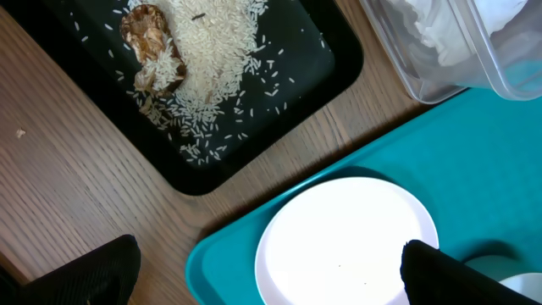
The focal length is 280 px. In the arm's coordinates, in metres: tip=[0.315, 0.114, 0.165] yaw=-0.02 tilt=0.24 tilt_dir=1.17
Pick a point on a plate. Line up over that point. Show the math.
Plate: pixel (347, 241)
Going straight down, the gripper lands at: (256, 150)
Error right in the image ≈ 0.096 m
Error up in the image ≈ -0.102 m
Image right, in the arm's axes = (cos(yaw), sin(yaw)) = (cos(-0.02), sin(-0.02)) = (1.000, -0.020)
Image up, in the arm's axes = (-sin(yaw), cos(yaw)) = (0.020, 1.000)
Move = error right × image right + error up × image up = 0.096 × (1.000, -0.020) + (-0.102) × (0.020, 1.000) = (0.094, -0.104) m
New position = tip + move = (0.315, 0.114) + (0.094, -0.104) = (0.409, 0.010) m
Distance to move = √(0.094² + (-0.104)²) = 0.140 m
Lined up before the move (within 0.02 m)? 0.140 ≥ 0.02, so no
